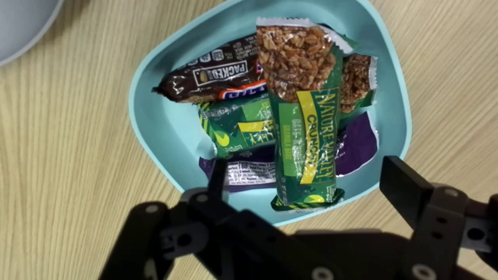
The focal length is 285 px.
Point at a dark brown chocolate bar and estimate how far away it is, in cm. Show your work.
Position in the image: (222, 70)
Edge pixels: (202, 55), (215, 100)
Span in the image = √((215 - 202)² + (100 - 55)²) = 47 px
Real span ≈ 3.2 cm
Distance from the camera = focal length × real span / span in the image = 285 × 3.2 / 47 = 19.4 cm
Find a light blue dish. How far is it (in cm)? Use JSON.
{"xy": [157, 117], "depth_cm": 22.3}
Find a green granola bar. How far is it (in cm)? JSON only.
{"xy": [303, 128], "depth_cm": 18.4}
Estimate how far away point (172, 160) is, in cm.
23.4
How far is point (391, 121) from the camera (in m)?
0.22
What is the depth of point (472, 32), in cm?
19.6
